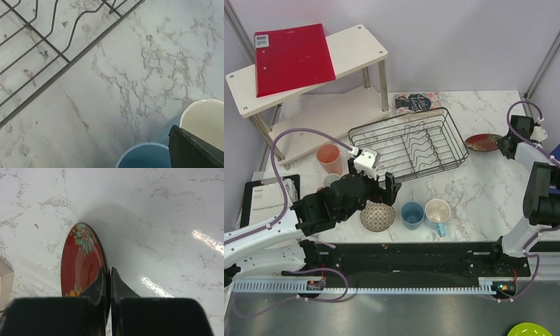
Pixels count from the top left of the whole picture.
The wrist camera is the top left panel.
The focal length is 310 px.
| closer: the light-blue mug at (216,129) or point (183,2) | The light-blue mug at (216,129) |
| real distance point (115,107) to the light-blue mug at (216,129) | 13 cm |
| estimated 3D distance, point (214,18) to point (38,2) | 28 cm |
